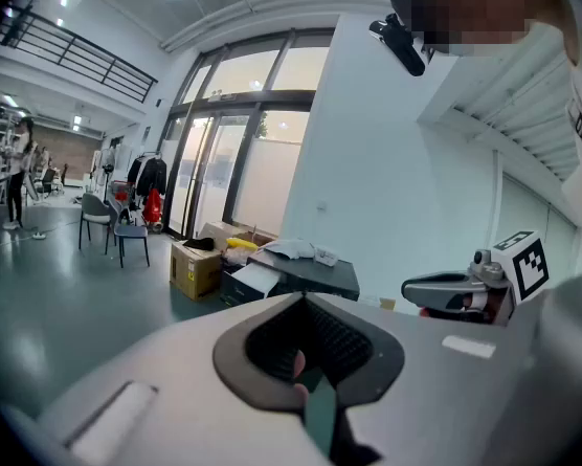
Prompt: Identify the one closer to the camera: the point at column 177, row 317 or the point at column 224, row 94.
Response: the point at column 177, row 317

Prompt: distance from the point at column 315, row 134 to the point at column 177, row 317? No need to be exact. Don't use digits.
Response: two hundred nineteen centimetres

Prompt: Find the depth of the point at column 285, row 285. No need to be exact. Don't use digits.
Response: seventy-six centimetres

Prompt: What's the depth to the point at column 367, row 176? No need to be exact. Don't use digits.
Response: one hundred thirty-six centimetres

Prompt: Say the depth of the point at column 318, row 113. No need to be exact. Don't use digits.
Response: one hundred forty-two centimetres

